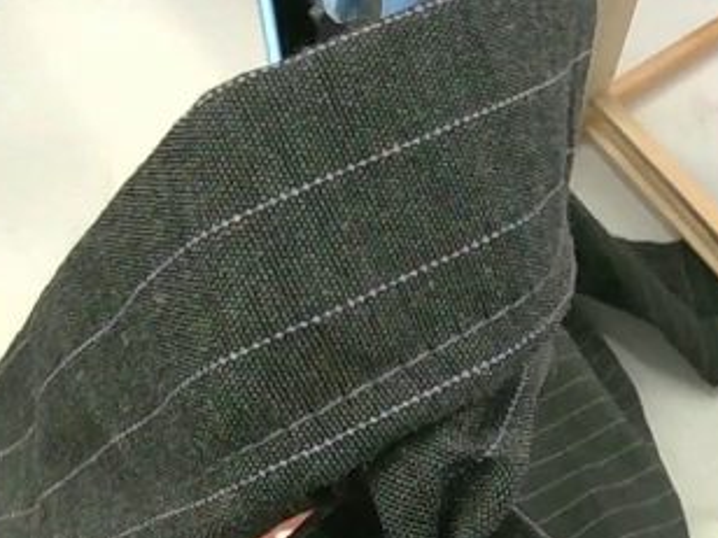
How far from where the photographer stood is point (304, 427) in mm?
93

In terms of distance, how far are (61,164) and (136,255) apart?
1.999 ft

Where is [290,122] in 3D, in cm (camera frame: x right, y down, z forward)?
(-0.7, -1.4, 9.2)

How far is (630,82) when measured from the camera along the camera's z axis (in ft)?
2.141

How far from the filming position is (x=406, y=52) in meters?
0.094

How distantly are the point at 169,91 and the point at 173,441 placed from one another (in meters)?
0.626

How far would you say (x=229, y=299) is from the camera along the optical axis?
0.094 metres

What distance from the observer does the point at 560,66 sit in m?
0.108

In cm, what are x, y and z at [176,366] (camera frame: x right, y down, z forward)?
(-1.9, 1.0, 9.7)

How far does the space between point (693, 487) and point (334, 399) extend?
0.511 metres

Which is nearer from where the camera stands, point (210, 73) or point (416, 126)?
point (416, 126)

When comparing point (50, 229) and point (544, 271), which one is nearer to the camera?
point (544, 271)

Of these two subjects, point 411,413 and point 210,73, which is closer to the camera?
point 411,413

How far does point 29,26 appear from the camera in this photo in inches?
28.70

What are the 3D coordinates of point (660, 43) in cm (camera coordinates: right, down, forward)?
(23.1, -17.2, 69.7)

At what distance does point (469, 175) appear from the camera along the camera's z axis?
9.7 centimetres

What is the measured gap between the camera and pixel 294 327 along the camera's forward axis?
0.093 meters

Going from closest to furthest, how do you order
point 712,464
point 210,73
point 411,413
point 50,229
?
1. point 411,413
2. point 712,464
3. point 50,229
4. point 210,73

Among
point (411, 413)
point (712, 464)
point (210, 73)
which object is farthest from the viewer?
point (210, 73)

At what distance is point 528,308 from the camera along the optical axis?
99 millimetres

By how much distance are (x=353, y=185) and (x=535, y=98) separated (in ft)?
0.081

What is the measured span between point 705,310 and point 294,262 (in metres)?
0.549

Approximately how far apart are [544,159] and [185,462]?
0.171ft
